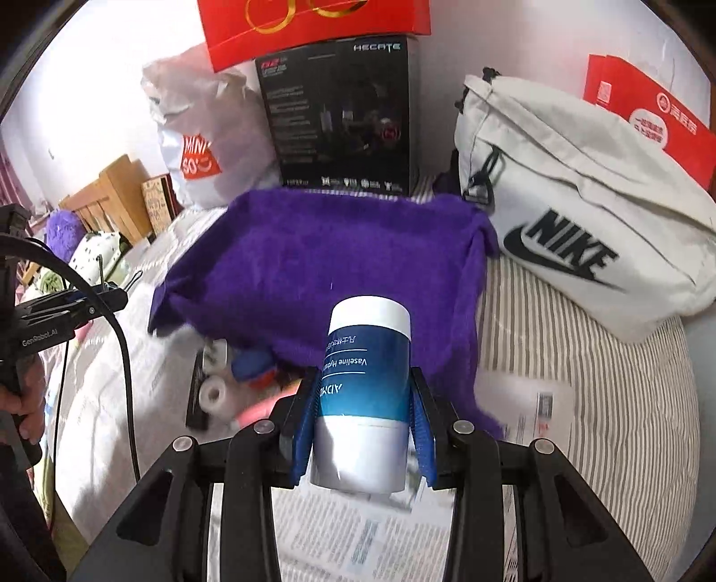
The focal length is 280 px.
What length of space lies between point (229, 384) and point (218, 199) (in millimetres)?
347

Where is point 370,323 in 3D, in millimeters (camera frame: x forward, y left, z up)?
(104, -3, -7)

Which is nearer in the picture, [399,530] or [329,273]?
[399,530]

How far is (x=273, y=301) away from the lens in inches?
10.67

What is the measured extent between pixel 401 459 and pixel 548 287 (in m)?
0.27

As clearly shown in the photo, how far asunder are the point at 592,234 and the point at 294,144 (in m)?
0.40

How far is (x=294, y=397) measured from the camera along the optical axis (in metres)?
0.10

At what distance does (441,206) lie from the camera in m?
0.29

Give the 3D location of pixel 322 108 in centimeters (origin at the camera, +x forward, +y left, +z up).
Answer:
(29.5, 5.4, 25.9)

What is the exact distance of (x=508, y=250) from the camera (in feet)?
0.88

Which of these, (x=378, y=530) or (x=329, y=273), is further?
(x=329, y=273)

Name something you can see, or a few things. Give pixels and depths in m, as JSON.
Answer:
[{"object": "blue-and-white Vaseline tube", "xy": [365, 390], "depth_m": 0.090}, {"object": "striped bedding", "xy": [582, 381], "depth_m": 0.187}, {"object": "newspaper", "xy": [381, 537], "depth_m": 0.138}, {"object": "white Nike bag", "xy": [573, 215], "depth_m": 0.184}]

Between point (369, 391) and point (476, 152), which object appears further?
point (476, 152)

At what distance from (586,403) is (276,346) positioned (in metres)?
0.27

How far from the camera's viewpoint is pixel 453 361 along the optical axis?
0.18m

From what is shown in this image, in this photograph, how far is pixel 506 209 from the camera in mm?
237

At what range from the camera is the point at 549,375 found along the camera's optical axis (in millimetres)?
199

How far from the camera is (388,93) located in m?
0.26
